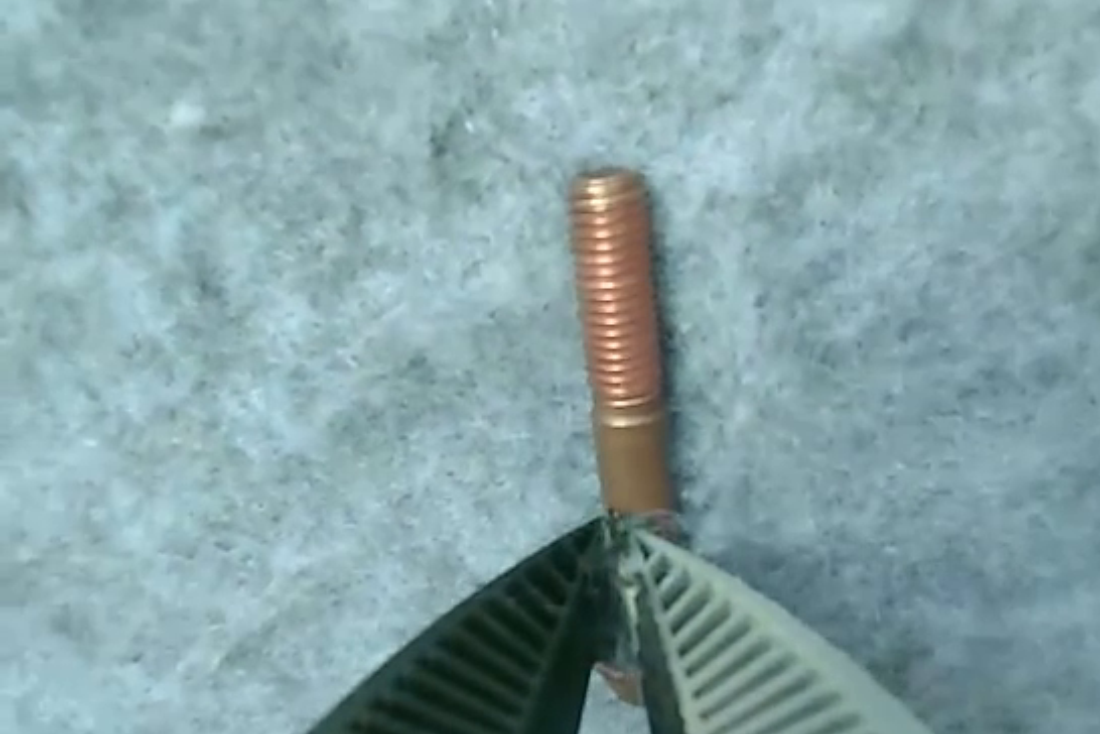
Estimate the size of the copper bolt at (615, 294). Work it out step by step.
True span ~ 4.4 cm
Endpoints: (606, 169), (633, 513)
Span in the image = sqrt((633 - 606)**2 + (513 - 169)**2) = 345 px
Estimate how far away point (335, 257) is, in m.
0.110
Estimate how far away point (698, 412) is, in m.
0.117
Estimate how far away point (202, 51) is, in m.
0.099
